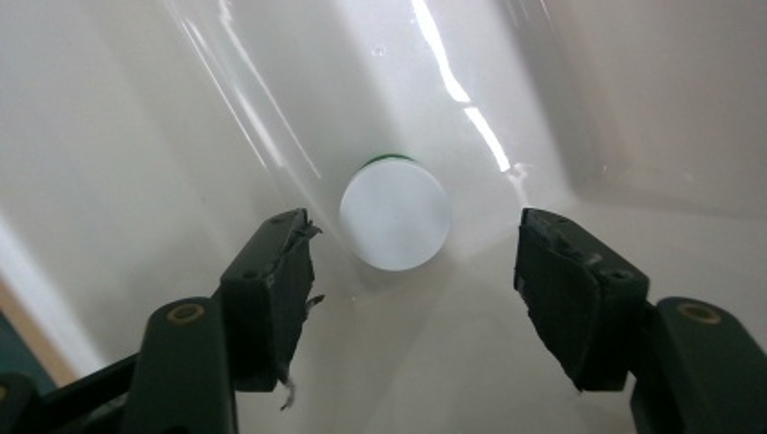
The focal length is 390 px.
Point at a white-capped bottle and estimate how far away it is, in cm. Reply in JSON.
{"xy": [393, 214], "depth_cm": 13.7}
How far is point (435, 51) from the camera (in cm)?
18.0
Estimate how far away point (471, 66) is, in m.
0.182
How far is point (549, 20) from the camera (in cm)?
17.7
